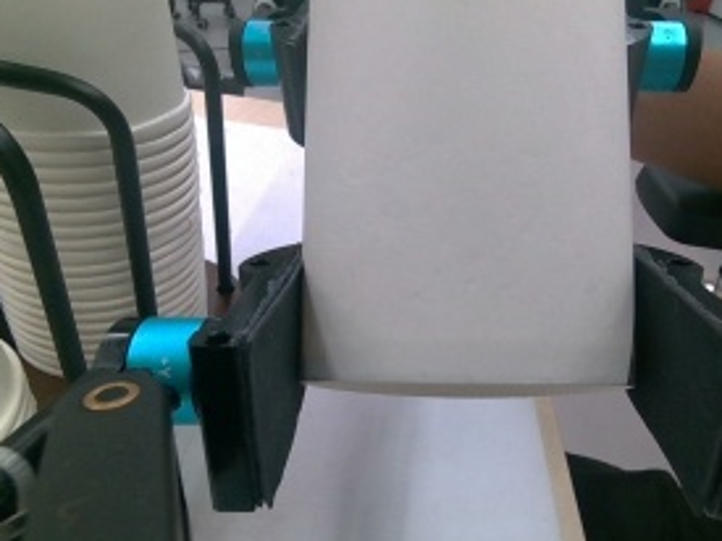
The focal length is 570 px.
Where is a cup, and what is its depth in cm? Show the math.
Position in the image: (460, 164)
Opposite edges: (305, 181), (631, 181)
Apparent size = 631 − 305 = 326 px
Physical size ≈ 5.3 cm
Distance from the camera = focal length × physical size / apparent size = 570 × 5.3 / 326 = 9.3 cm
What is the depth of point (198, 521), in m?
0.19
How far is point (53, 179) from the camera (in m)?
0.17
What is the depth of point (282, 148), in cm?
44.9
